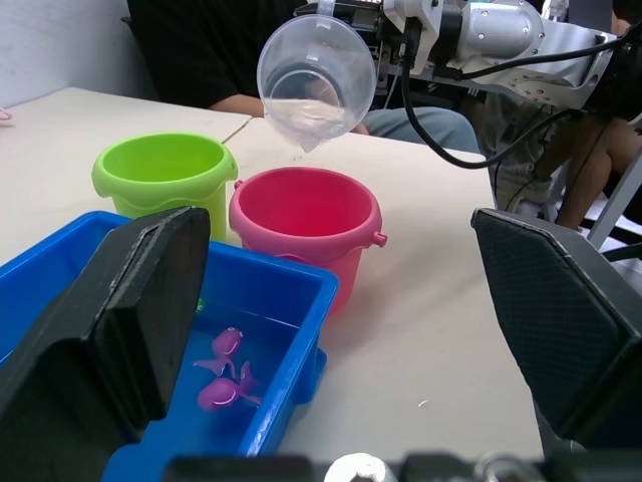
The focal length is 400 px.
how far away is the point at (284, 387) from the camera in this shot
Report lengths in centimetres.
Approx. 18.7 cm
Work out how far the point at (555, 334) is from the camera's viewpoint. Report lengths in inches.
Approx. 2.7 in
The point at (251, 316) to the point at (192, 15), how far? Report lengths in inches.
Approx. 31.2 in
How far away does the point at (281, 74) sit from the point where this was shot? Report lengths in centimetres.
Approx. 32.5 cm
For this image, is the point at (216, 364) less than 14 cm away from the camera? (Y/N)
N
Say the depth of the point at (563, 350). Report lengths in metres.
Approx. 0.066 m
